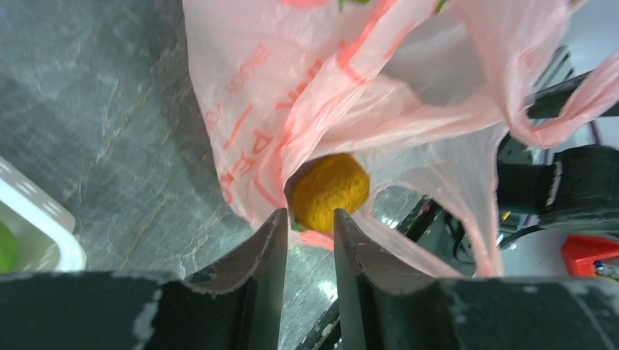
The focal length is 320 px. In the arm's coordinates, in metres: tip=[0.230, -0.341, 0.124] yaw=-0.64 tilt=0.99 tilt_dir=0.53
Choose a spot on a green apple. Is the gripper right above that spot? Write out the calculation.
Green apple: pixel (7, 251)
Where the gripper would land: (261, 204)
Gap right in the image ≈ -0.123 m
Gap up in the image ≈ -0.016 m
Image right, in the arm's axes = (cos(yaw), sin(yaw)) = (cos(-0.64), sin(-0.64)) = (0.802, -0.597)
Image up, in the arm's axes = (-sin(yaw), cos(yaw)) = (0.597, 0.802)
Move = gap right * image right + gap up * image up = -0.123 * (0.802, -0.597) + (-0.016) * (0.597, 0.802) = (-0.108, 0.061) m
New position = tip + move = (0.230, -0.341) + (-0.108, 0.061) = (0.122, -0.280) m
Distance to move = sqrt((-0.108)^2 + 0.061^2) = 0.124 m
Lined up (within 0.02 m)? 0.124 >= 0.02, so no
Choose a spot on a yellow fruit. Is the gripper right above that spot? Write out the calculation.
Yellow fruit: pixel (331, 187)
Where the gripper would land: (261, 204)
Gap right in the image ≈ 0.054 m
Gap up in the image ≈ 0.010 m
Image right, in the arm's axes = (cos(yaw), sin(yaw)) = (cos(-0.64), sin(-0.64)) = (0.802, -0.597)
Image up, in the arm's axes = (-sin(yaw), cos(yaw)) = (0.597, 0.802)
Move = gap right * image right + gap up * image up = 0.054 * (0.802, -0.597) + 0.010 * (0.597, 0.802) = (0.049, -0.024) m
New position = tip + move = (0.230, -0.341) + (0.049, -0.024) = (0.279, -0.365) m
Distance to move = sqrt(0.049^2 + (-0.024)^2) = 0.055 m
Lined up (within 0.02 m)? 0.055 >= 0.02, so no
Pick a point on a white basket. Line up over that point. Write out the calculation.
White basket: pixel (39, 222)
Where the gripper would land: (261, 204)
Gap right in the image ≈ -0.104 m
Gap up in the image ≈ 0.001 m
Image right, in the arm's axes = (cos(yaw), sin(yaw)) = (cos(-0.64), sin(-0.64)) = (0.802, -0.597)
Image up, in the arm's axes = (-sin(yaw), cos(yaw)) = (0.597, 0.802)
Move = gap right * image right + gap up * image up = -0.104 * (0.802, -0.597) + 0.001 * (0.597, 0.802) = (-0.083, 0.063) m
New position = tip + move = (0.230, -0.341) + (-0.083, 0.063) = (0.147, -0.278) m
Distance to move = sqrt((-0.083)^2 + 0.063^2) = 0.104 m
Lined up to begin with (within 0.02 m)? 0.104 >= 0.02, so no
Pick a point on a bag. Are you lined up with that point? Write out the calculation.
Bag: pixel (392, 84)
Where the gripper would land: (261, 204)
Gap right in the image ≈ 0.086 m
Gap up in the image ≈ 0.083 m
Image right, in the arm's axes = (cos(yaw), sin(yaw)) = (cos(-0.64), sin(-0.64)) = (0.802, -0.597)
Image up, in the arm's axes = (-sin(yaw), cos(yaw)) = (0.597, 0.802)
Move = gap right * image right + gap up * image up = 0.086 * (0.802, -0.597) + 0.083 * (0.597, 0.802) = (0.119, 0.015) m
New position = tip + move = (0.230, -0.341) + (0.119, 0.015) = (0.349, -0.326) m
Distance to move = sqrt(0.119^2 + 0.015^2) = 0.120 m
Lined up (within 0.02 m)? 0.120 >= 0.02, so no
